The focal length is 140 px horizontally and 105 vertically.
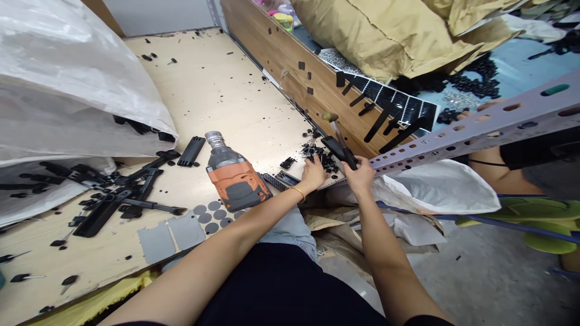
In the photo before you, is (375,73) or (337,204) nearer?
(375,73)

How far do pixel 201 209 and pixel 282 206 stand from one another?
0.258 metres

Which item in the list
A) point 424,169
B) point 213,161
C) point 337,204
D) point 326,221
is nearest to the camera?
point 213,161

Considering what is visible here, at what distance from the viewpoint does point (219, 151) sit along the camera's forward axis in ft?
0.695

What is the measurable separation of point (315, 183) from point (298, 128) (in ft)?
0.936

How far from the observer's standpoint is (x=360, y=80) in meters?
0.494

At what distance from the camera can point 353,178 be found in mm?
336

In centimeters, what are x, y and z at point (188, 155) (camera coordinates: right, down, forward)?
(-29.6, -3.8, 41.8)

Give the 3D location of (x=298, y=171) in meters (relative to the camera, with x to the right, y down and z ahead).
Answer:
(0.031, 0.028, 0.447)

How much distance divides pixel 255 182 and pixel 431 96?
877mm

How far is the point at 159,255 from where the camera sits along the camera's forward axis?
1.153ft

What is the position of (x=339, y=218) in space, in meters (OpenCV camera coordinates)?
(0.236, 0.324, 0.659)

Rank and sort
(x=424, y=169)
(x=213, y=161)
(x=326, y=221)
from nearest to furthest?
(x=213, y=161) < (x=326, y=221) < (x=424, y=169)

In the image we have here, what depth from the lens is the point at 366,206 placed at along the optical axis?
31.5cm

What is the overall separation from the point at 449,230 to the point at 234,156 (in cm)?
175.1

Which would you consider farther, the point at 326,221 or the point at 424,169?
the point at 424,169

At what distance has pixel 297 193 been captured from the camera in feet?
1.009

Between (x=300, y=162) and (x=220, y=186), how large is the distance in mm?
302

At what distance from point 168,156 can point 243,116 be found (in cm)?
29.1

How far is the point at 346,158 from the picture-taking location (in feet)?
1.184

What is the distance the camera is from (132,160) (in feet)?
1.433

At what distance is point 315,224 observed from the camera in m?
0.515
